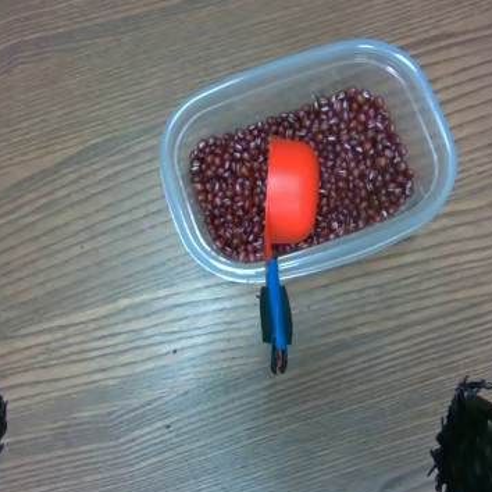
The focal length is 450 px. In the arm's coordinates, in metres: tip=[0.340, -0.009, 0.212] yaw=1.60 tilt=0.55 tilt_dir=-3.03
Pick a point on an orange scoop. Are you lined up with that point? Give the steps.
Orange scoop: at (292, 175)
Spot straight below the gripper: (246, 335)
Gap right in the picture ≈ 0.027 m
Gap up in the picture ≈ 0.093 m
Picture right, in the arm's axes = (cos(yaw), sin(yaw)) = (cos(1.60), sin(1.60)) = (-0.029, 1.000)
Picture up, in the arm's axes = (-sin(yaw), cos(yaw)) = (-1.000, -0.029)
Move = gap right × picture right + gap up × picture up = 0.027 × (-0.029, 1.000) + 0.093 × (-1.000, -0.029) = (-0.094, 0.024) m
Goal = tip + move = (0.340, -0.009) + (-0.094, 0.024) = (0.246, 0.015) m
Distance to move = √((-0.094)² + 0.024²) = 0.097 m
Lined up (within 0.02 m)? 0.097 ≥ 0.02, so no
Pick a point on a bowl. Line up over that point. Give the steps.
Bowl: at (267, 91)
Spot straight below the gripper: (246, 335)
Gap right in the picture ≈ 0.013 m
Gap up in the picture ≈ 0.150 m
Picture right, in the arm's axes = (cos(yaw), sin(yaw)) = (cos(1.60), sin(1.60)) = (-0.029, 1.000)
Picture up, in the arm's axes = (-sin(yaw), cos(yaw)) = (-1.000, -0.029)
Move = gap right × picture right + gap up × picture up = 0.013 × (-0.029, 1.000) + 0.150 × (-1.000, -0.029) = (-0.150, 0.009) m
Goal = tip + move = (0.340, -0.009) + (-0.150, 0.009) = (0.190, 0.000) m
Distance to move = √((-0.150)² + 0.009²) = 0.150 m
Lined up already (within 0.02 m)? 0.150 ≥ 0.02, so no
